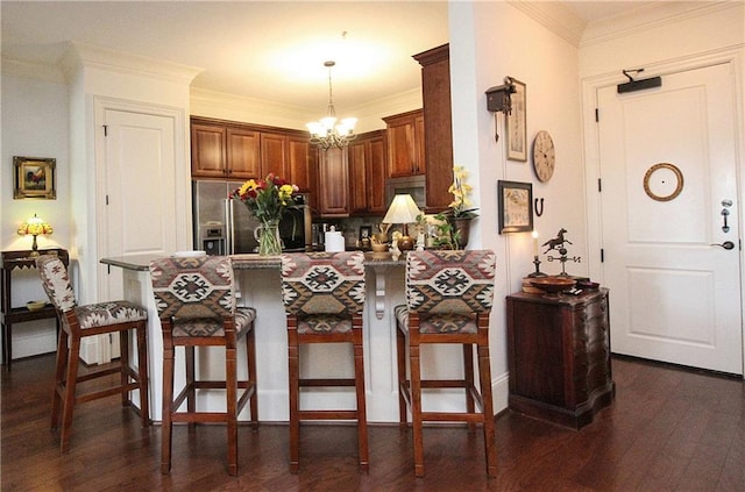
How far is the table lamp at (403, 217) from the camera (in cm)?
301.6
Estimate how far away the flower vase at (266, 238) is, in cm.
276.0
